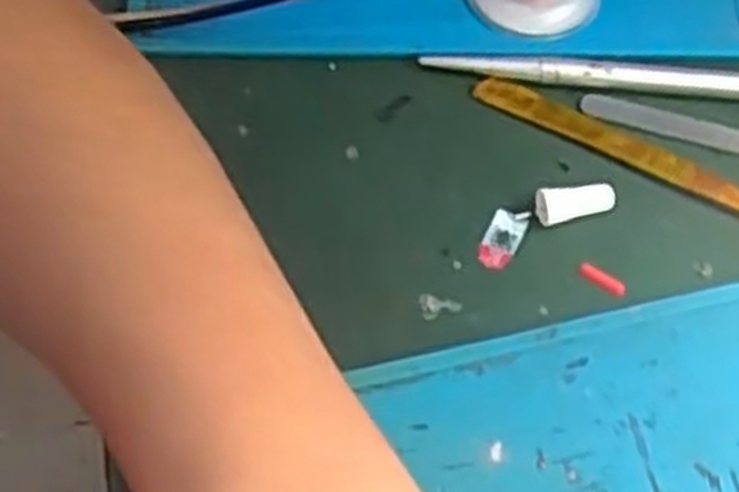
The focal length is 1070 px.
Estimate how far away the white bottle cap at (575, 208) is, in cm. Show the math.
Opposite edges: (534, 209), (616, 201)
Physical span ~ 2.5 cm
Span in the image = sqrt((616 - 534)**2 + (209 - 201)**2) = 82 px
Distance = focal length * physical span / span in the image = 1070 * 2.5 / 82 = 32.6 cm
